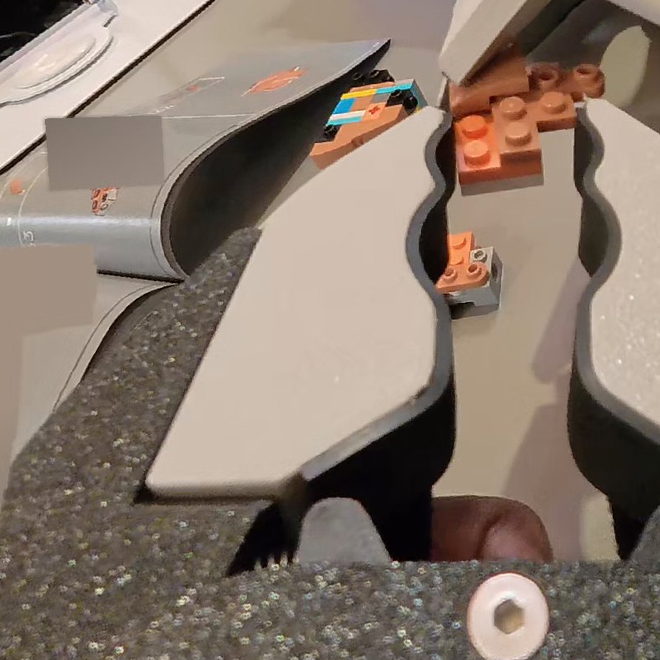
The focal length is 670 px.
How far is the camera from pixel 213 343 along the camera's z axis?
86 mm

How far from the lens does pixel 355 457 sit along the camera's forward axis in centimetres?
7.3

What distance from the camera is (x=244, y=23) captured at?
449 millimetres

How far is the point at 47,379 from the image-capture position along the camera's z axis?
0.910ft

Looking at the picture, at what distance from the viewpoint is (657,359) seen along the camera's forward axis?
71mm

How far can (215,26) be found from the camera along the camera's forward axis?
1.542 feet

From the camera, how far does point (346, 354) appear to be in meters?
0.081

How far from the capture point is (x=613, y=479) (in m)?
0.074
